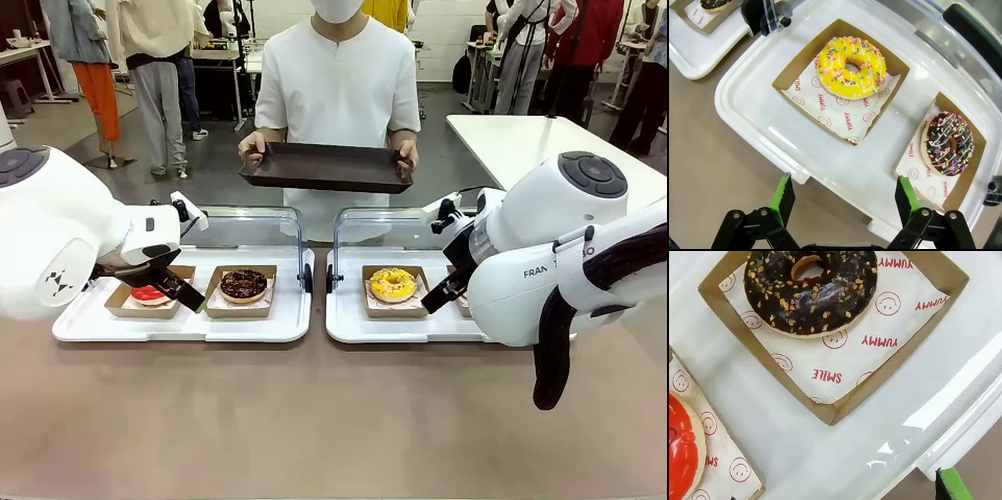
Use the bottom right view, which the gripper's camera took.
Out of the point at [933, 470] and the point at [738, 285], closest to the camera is the point at [933, 470].
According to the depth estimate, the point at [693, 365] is 264 mm from the camera.
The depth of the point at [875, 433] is 237 mm.
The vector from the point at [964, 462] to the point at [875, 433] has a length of 68 mm.
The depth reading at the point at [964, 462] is 234 mm.
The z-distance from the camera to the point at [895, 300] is 245 mm.
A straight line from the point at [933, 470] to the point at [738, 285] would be 188 mm long.
